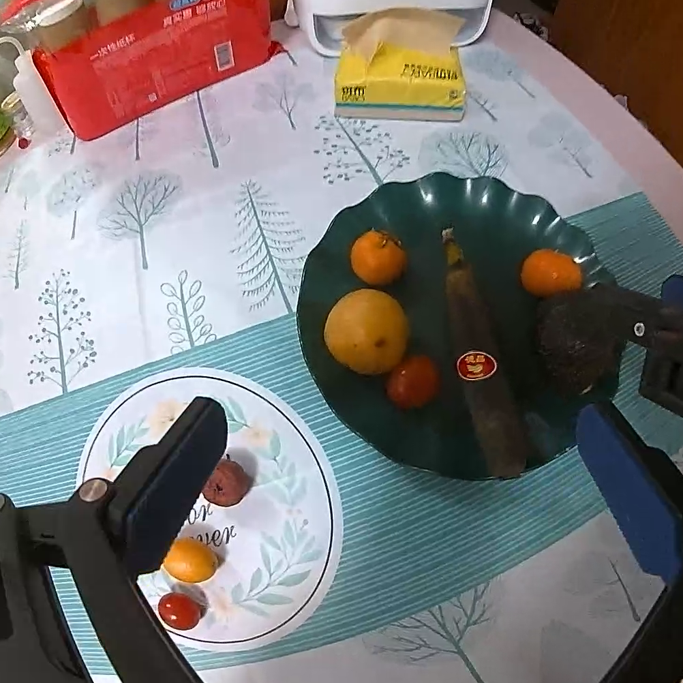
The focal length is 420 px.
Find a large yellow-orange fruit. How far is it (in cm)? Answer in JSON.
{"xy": [367, 330], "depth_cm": 24.5}
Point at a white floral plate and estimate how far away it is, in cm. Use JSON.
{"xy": [280, 542], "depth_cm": 22.1}
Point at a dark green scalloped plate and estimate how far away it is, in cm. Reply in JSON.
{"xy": [499, 225], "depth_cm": 34.2}
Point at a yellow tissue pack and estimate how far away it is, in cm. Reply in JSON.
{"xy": [397, 69], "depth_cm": 38.1}
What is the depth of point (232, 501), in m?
0.216
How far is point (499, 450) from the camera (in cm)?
22.0
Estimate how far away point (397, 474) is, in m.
0.250
